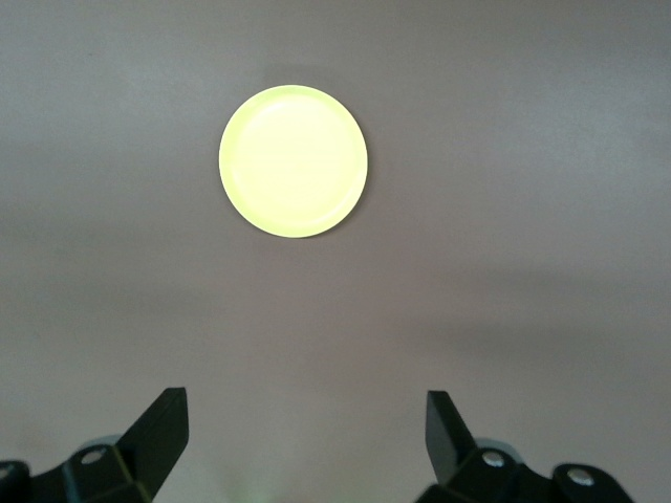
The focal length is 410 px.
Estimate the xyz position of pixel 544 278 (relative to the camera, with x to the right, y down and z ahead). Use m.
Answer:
(0.272, 0.033, 0.531)

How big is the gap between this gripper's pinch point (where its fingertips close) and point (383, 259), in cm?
38.3

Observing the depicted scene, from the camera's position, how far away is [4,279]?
568 millimetres

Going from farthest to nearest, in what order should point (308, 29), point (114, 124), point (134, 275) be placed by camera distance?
point (134, 275) > point (114, 124) > point (308, 29)

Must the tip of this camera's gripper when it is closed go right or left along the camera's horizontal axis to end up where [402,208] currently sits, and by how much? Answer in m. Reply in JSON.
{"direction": "right", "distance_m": 0.093}

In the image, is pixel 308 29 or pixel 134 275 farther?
pixel 134 275

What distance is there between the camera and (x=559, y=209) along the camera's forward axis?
51.2cm

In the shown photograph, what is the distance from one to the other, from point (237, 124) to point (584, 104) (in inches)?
16.58

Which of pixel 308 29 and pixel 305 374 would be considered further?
pixel 305 374

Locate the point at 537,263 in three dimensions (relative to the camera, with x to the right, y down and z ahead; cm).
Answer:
(26.0, 1.4, 52.7)

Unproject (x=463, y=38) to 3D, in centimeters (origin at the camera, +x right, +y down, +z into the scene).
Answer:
(14.9, -25.5, 47.6)

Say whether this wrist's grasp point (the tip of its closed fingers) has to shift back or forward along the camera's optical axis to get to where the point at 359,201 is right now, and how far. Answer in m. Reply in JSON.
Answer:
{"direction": "forward", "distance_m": 0.359}

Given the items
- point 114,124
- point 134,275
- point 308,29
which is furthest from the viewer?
point 134,275

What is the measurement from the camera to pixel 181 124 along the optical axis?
0.51 metres

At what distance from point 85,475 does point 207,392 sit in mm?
530

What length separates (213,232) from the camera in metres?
0.54

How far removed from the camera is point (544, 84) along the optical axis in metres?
0.48

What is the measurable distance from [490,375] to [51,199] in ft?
2.12

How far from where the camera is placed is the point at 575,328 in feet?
1.78

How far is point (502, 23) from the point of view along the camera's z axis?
1.546 ft

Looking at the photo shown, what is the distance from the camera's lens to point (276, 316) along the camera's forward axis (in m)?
0.56

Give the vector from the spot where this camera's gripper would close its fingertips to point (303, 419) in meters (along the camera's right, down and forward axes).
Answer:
(-0.040, 0.184, 0.428)

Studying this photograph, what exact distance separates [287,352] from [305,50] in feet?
1.30

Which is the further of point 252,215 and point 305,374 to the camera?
point 305,374

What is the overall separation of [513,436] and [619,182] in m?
0.37

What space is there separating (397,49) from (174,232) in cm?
36.7

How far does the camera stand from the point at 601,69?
0.48 meters
